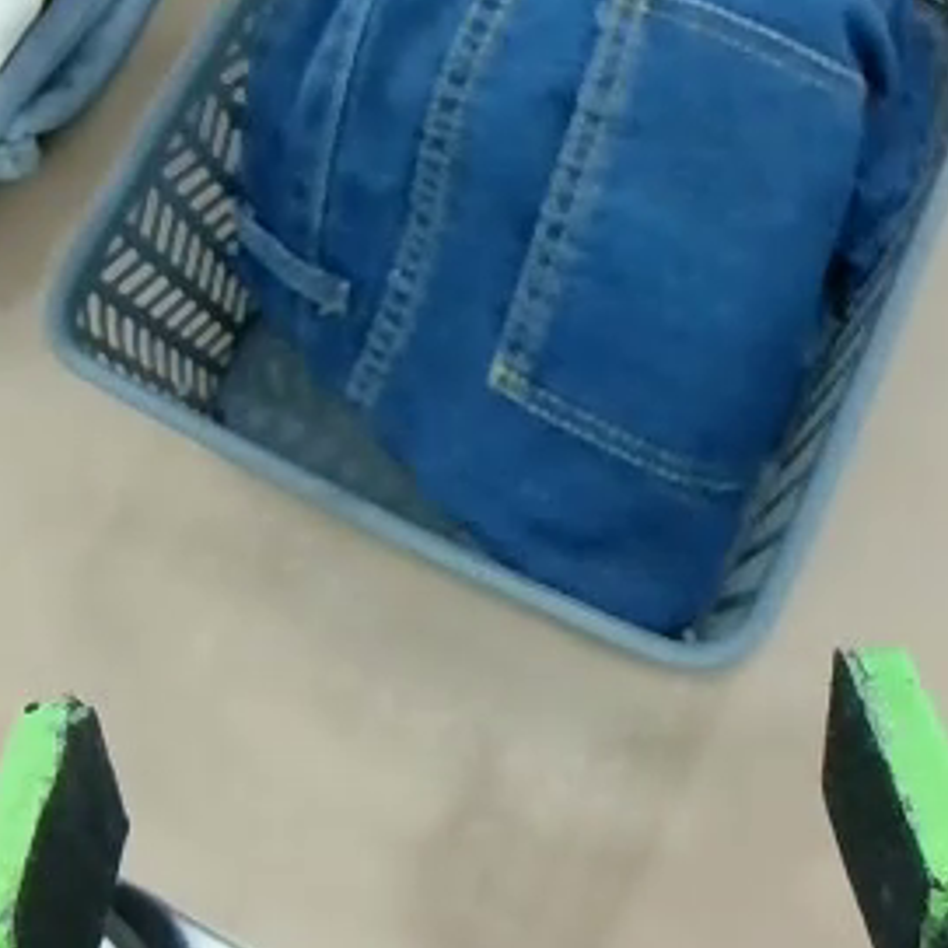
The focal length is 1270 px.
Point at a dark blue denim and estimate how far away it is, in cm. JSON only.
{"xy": [578, 169], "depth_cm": 35.2}
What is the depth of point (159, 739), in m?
0.44
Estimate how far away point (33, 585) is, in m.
0.46
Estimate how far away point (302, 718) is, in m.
0.44
